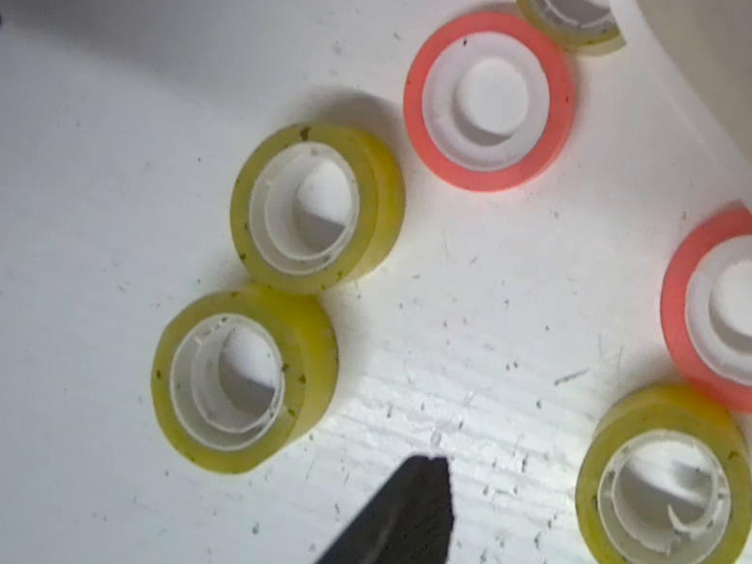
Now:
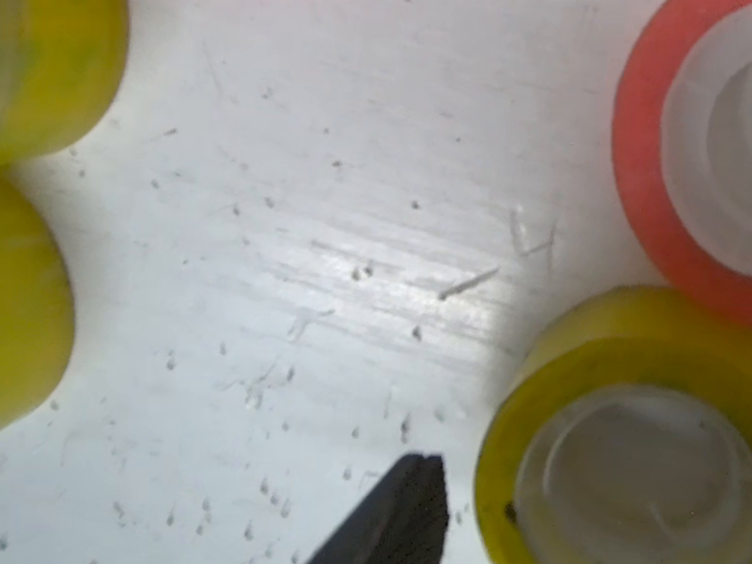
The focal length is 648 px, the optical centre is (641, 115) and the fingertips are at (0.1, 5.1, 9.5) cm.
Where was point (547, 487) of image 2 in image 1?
[613, 494]
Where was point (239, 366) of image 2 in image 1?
[430, 418]
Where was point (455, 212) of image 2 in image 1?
[568, 334]
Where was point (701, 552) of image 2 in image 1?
[694, 537]
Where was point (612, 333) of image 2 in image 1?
[654, 402]
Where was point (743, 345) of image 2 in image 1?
[722, 416]
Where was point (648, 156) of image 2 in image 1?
[678, 310]
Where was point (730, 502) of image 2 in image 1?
[711, 507]
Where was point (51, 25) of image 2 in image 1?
[383, 219]
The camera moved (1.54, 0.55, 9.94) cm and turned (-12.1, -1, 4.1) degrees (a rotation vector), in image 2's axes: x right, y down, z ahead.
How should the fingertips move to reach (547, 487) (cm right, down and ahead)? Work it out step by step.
Same point in image 1: (613, 494)
Lens distortion: small, but non-square pixels can throw off triangulation
Depth ≈ 9.9 cm
Right of the camera ≈ -1.4 cm
Down from the camera ≈ 5.3 cm
From the fingertips = (right, down, depth) - fingertips = (-1.4, 5.3, 9.9) - (0.1, 5.1, 9.5) = (-1.5, 0.2, 0.4) cm
Would closing now pinch that exact spot? yes
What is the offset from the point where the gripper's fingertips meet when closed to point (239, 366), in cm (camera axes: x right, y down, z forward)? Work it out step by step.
Same point in image 1: (430, 418)
Lens distortion: small
With the camera's turn undone = (430, 418) rotated by (12.1, 1, -4.1) degrees = (473, 276)
Shift in x = 473 - 239 = 234 px
Pixels from centre = 473 - 641 = -168 px
Depth = (focal length * move right - pixels from centre * move ahead) / shift = (648 * 1.54 - (-168) * 9.94) / 234 = (997.92 - (-1669.92)) / 234 = 2667.84 / 234 = 11.4 cm
Right of the camera ≈ -7.1 cm
Down from the camera ≈ 4.1 cm
From the fingertips = (right, down, depth) - fingertips = (-7.1, 4.1, 11.4) - (0.1, 5.1, 9.5) = (-7.2, -1.0, 1.9) cm
Would closing now pinch that exact spot? no
